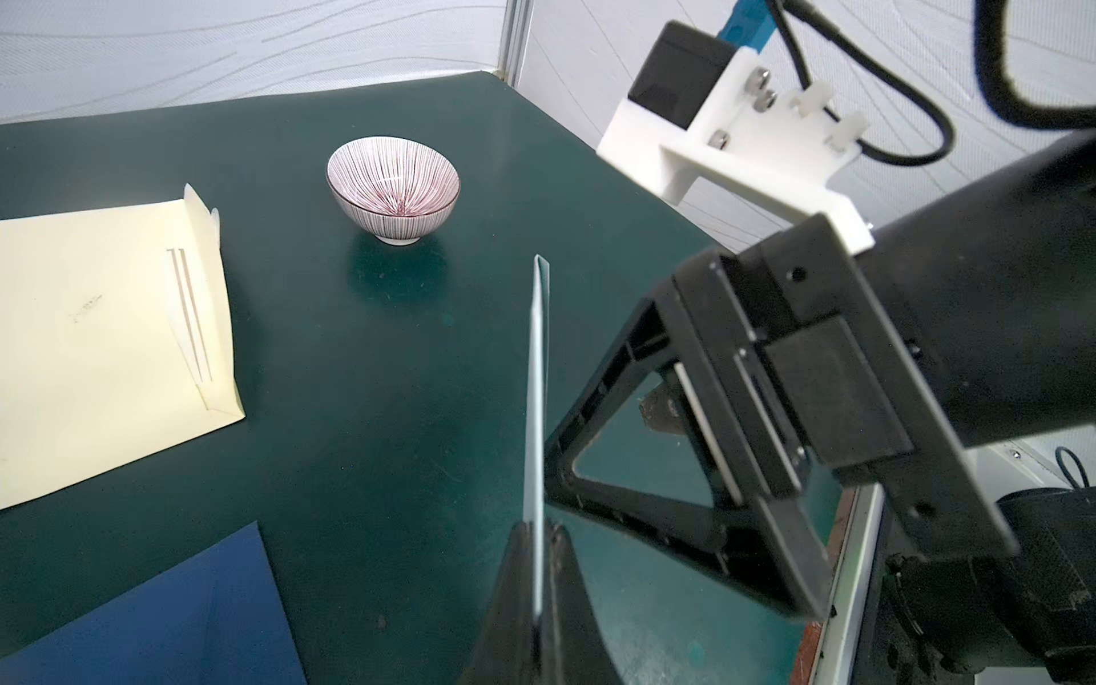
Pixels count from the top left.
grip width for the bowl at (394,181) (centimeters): 11.2
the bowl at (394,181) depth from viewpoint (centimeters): 38.1
